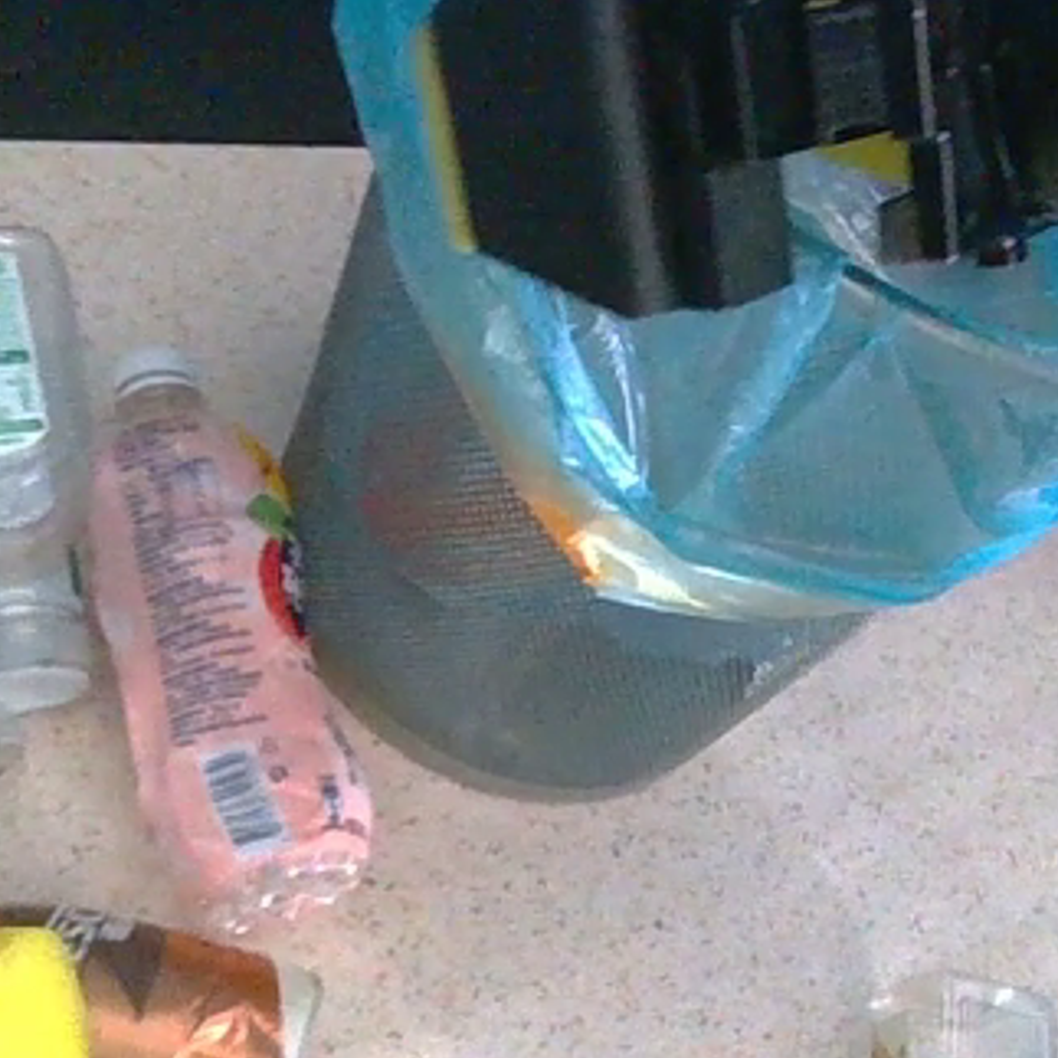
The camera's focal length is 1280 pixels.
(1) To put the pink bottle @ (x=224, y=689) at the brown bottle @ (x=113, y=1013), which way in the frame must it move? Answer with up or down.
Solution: down
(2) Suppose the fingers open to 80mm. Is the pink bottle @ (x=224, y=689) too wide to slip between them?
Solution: no
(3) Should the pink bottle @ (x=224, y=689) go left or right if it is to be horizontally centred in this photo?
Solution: right
